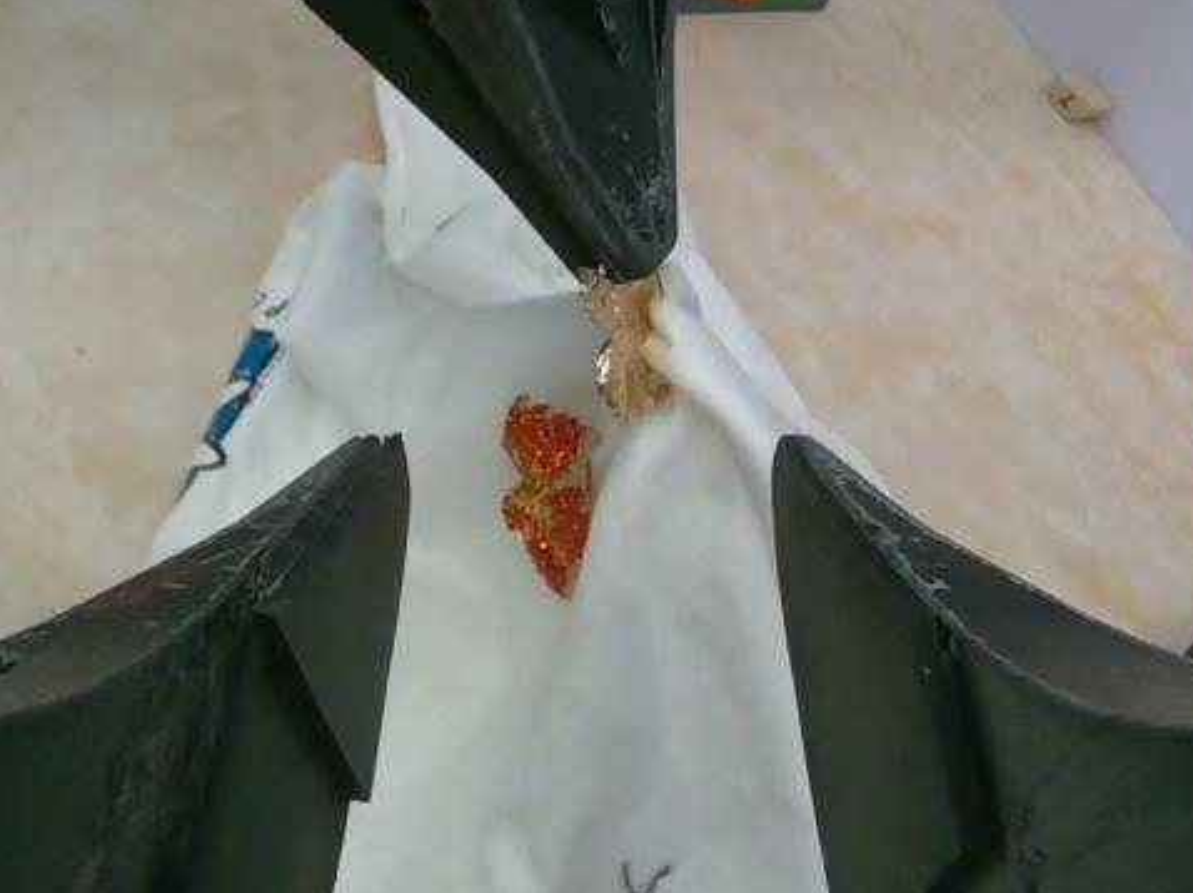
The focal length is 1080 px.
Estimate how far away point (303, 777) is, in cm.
9.8
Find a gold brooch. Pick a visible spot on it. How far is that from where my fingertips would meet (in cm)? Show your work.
Where the fingertips would meet: at (583, 463), depth ≈ 14.9 cm
Gold brooch: at (632, 352), depth ≈ 20.7 cm
Forward = object depth − fingertip depth = 20.7 − 14.9 = 5.8 cm
Right of the fingertips ≈ 0.8 cm
Down from the fingertips ≈ -1.3 cm
Distance = √(forward² + right² + down²) = √(5.8² + 0.8² + (-1.3)²) = 6.0 cm
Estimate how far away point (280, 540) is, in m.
0.103
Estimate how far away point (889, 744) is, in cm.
9.0
